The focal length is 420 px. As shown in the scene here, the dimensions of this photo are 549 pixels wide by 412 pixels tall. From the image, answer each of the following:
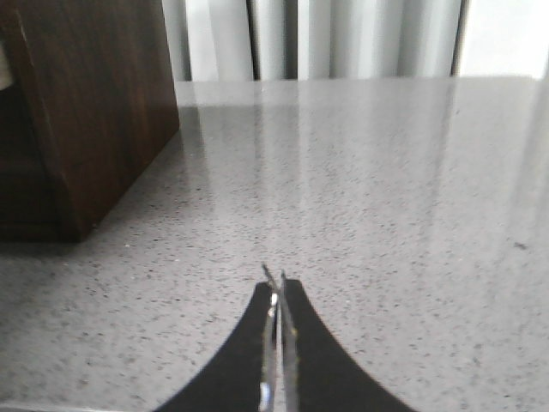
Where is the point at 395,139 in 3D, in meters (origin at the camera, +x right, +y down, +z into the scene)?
(0.130, -0.063, 0.465)

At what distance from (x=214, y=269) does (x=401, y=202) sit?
16.0 centimetres

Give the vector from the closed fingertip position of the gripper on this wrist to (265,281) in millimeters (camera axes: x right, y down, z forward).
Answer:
(-8, 20, 140)

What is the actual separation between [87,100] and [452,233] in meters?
0.28

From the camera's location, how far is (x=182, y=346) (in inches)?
8.54

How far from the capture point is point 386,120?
523 millimetres

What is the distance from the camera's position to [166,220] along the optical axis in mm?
328

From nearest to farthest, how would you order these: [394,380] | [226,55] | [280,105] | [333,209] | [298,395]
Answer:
1. [298,395]
2. [394,380]
3. [333,209]
4. [280,105]
5. [226,55]

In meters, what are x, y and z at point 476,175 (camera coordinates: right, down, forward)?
(0.176, -0.019, 0.375)

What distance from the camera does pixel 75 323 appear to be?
9.22 inches

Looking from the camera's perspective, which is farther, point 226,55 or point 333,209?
point 226,55

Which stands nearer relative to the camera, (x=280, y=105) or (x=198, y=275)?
(x=198, y=275)

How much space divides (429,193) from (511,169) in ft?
0.31

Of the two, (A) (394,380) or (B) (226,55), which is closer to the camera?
(A) (394,380)

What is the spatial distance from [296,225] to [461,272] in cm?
11.6

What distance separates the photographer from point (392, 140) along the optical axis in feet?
1.52

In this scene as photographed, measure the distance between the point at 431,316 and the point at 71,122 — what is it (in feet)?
0.84

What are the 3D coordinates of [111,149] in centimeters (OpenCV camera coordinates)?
(-13.4, -3.8, 34.2)

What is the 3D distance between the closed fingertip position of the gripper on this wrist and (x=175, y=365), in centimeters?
11.5

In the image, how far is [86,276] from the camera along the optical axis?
270 millimetres

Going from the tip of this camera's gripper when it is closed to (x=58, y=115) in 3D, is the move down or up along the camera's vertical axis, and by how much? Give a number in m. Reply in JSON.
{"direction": "up", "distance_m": 0.084}

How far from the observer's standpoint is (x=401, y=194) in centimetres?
35.1

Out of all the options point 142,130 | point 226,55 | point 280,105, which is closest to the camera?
point 142,130

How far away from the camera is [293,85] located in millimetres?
693

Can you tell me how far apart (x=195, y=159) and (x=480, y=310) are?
0.983 ft

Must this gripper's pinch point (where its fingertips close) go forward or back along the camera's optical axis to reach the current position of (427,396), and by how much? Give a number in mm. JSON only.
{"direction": "forward", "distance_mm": 70}

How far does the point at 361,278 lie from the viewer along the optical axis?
259 millimetres
